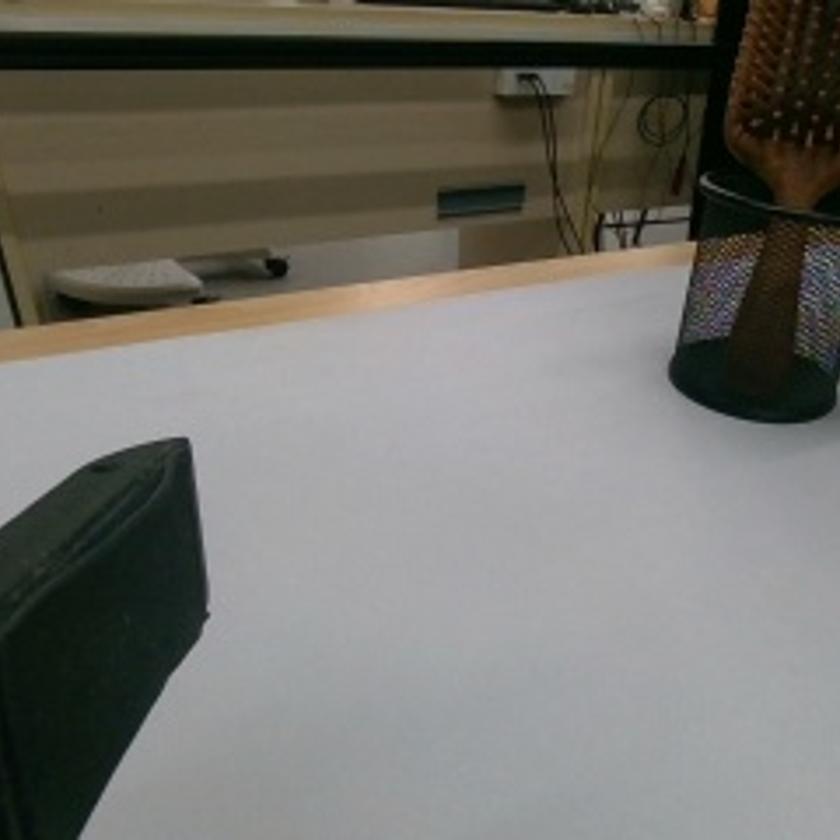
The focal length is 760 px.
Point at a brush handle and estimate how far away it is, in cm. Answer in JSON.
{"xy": [764, 334], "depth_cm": 34.0}
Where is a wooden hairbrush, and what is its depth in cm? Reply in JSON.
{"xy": [831, 64], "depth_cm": 34.2}
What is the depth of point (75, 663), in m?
0.07
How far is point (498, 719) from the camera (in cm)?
20.5
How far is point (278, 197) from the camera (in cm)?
144.1
